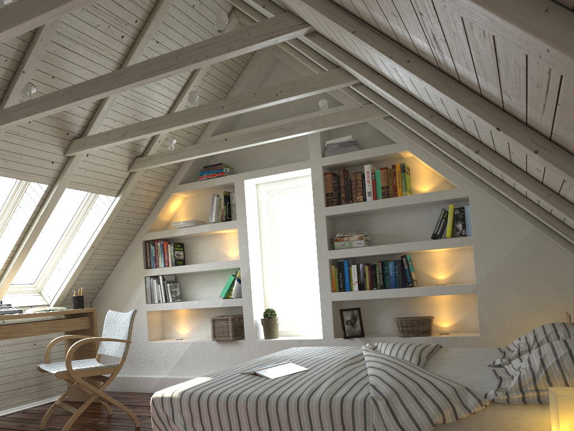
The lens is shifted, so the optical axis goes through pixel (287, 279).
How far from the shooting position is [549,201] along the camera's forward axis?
5.32 feet

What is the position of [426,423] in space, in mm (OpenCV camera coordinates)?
(439, 454, 1553)

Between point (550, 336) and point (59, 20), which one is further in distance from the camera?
point (59, 20)

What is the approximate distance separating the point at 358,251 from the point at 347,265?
0.15m

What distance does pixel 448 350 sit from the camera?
2.80 m

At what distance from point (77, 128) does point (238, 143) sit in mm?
1081

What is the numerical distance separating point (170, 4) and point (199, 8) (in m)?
0.29

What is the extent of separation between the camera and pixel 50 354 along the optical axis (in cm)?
440

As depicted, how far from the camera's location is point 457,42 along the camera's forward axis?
92 cm

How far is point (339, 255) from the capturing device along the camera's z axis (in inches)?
147

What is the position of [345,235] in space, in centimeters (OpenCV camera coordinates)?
(44, -33, 368)

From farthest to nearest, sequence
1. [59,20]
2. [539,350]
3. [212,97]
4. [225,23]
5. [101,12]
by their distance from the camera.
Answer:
1. [212,97]
2. [101,12]
3. [59,20]
4. [225,23]
5. [539,350]

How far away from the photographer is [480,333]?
10.8 ft

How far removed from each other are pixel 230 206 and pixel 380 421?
9.36 feet

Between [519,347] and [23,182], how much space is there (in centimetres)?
338

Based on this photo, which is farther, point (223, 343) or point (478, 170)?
point (223, 343)

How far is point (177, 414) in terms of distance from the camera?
2.07m

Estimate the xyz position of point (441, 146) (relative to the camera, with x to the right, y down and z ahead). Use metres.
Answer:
(0.74, -0.63, 2.35)

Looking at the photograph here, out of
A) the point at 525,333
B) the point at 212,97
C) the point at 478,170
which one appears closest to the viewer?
the point at 478,170

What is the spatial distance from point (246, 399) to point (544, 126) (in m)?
1.39

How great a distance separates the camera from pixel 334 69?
2.52 metres

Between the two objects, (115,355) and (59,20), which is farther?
(115,355)

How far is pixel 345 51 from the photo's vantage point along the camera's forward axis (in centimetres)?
192
